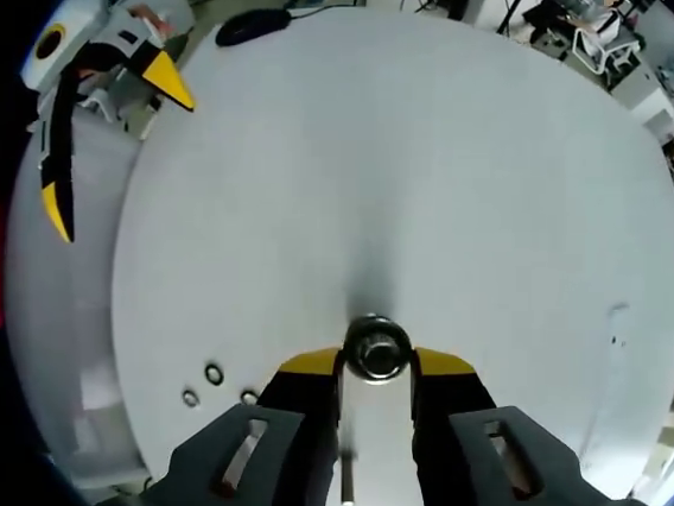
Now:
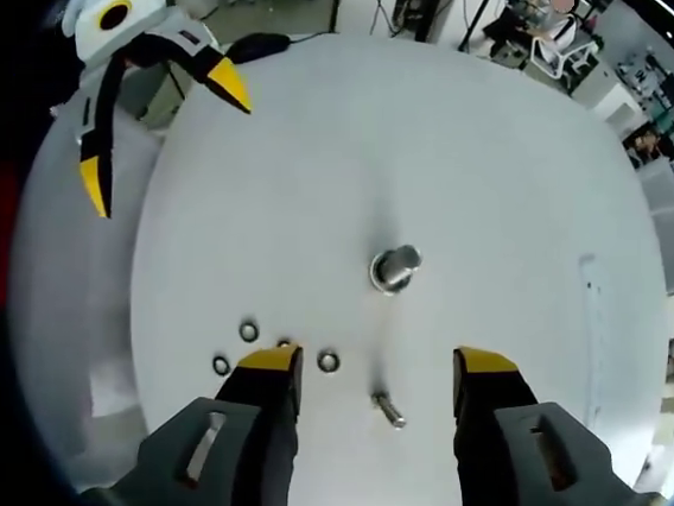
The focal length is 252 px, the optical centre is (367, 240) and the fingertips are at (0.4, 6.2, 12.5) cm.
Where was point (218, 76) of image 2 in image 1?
[154, 75]
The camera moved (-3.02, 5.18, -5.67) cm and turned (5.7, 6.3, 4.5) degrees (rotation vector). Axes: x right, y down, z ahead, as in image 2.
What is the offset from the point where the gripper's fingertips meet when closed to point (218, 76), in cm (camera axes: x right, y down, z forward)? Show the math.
In image 1: (154, 75)
Lens distortion: too large to triangulate
Depth by eye ~ 13.1 cm
Right of the camera ~ -10.8 cm
Down from the camera ~ -11.9 cm
From the fingertips = (right, down, depth) - fingertips = (-10.8, -11.9, 13.1) - (0.4, 6.2, 12.5) = (-11.2, -18.1, 0.6) cm
Between the fingers? no
